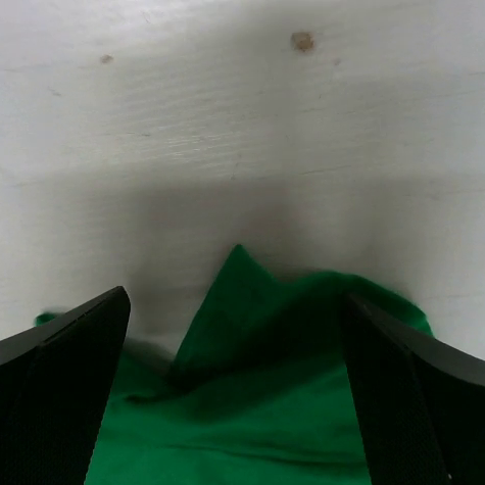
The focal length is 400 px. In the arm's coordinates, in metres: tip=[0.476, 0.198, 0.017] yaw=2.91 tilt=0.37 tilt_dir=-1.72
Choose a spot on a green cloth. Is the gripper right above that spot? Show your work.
Green cloth: at (250, 413)
Going straight down, the gripper lands at: (232, 295)
Error right in the picture: about 0.008 m
Error up in the picture: about -0.059 m
Picture right, in the arm's axes = (cos(yaw), sin(yaw)) = (cos(2.91), sin(2.91)) = (-0.973, 0.230)
Picture up, in the arm's axes = (-sin(yaw), cos(yaw)) = (-0.230, -0.973)
Move = error right * picture right + error up * picture up = 0.008 * (-0.973, 0.230) + (-0.059) * (-0.230, -0.973) = (0.006, 0.059) m
Target = tip + move = (0.476, 0.198) + (0.006, 0.059) = (0.482, 0.257) m
Length of the move = sqrt(0.006^2 + 0.059^2) = 0.059 m
Lined up (within 0.02 m)? 0.059 >= 0.02, so no
